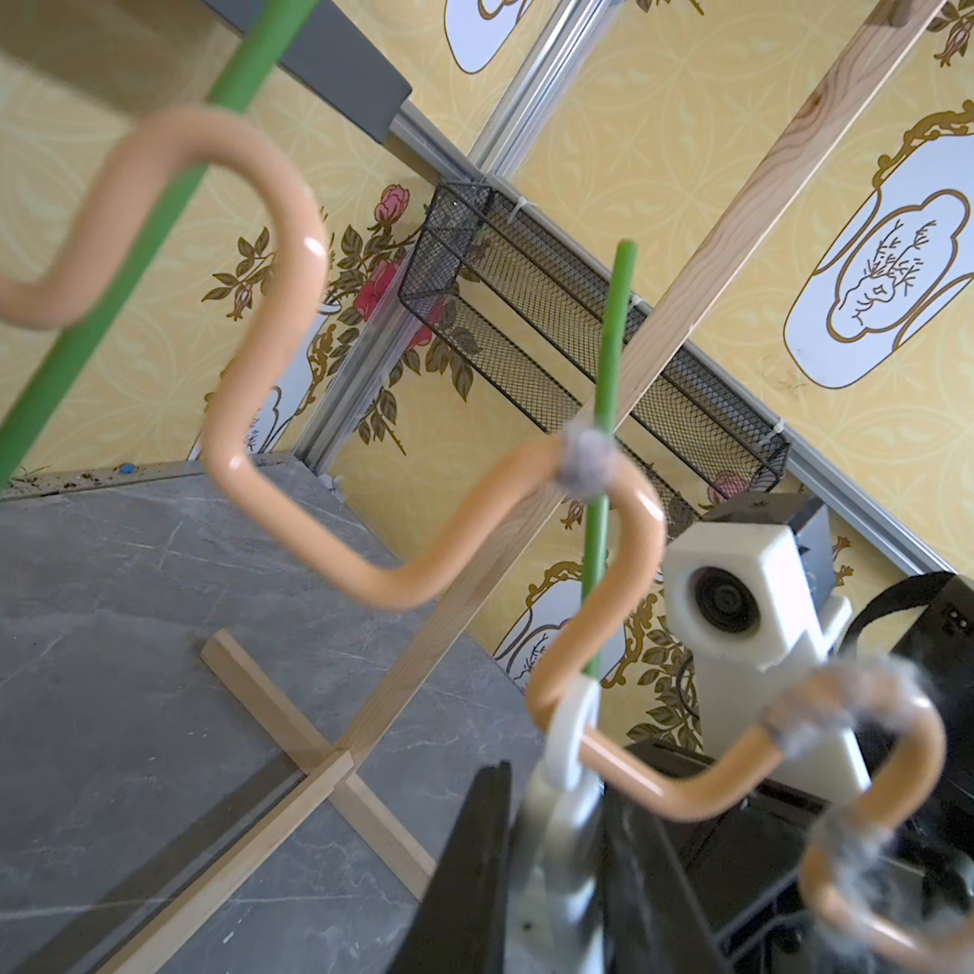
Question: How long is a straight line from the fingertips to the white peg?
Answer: Estimated at 1.7cm.

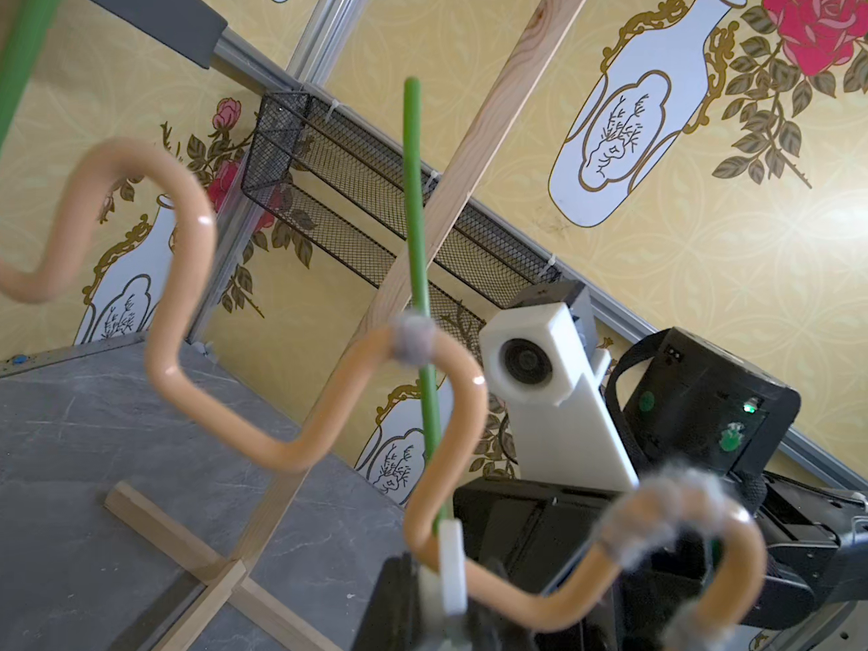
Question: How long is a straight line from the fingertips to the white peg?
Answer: Estimated at 1.8cm.

